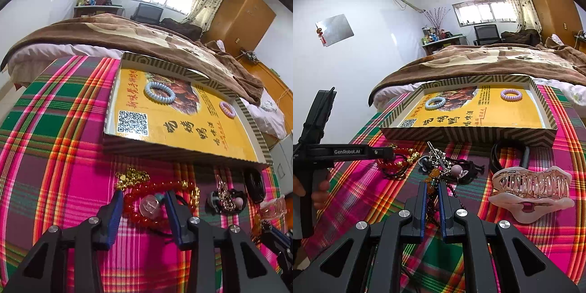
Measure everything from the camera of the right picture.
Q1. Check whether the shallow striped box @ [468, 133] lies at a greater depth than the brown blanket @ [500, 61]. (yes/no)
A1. no

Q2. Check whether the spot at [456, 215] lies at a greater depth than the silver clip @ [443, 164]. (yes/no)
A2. no

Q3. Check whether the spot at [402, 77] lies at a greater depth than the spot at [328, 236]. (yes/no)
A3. yes

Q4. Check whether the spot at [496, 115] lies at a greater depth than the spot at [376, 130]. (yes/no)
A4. no

